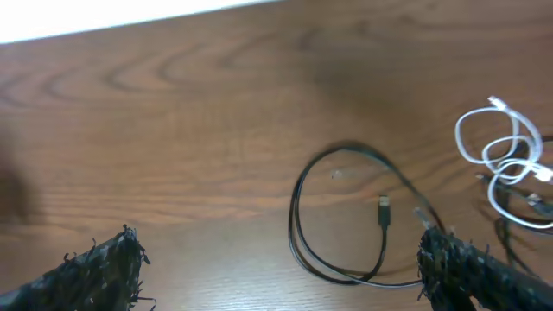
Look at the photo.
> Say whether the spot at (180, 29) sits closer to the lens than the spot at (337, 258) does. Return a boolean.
false
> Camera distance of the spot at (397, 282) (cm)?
approx. 36.9 cm
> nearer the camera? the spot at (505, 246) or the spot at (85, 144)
the spot at (505, 246)
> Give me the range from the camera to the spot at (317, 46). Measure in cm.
approx. 44.7 cm
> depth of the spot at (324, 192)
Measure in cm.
approx. 40.1 cm
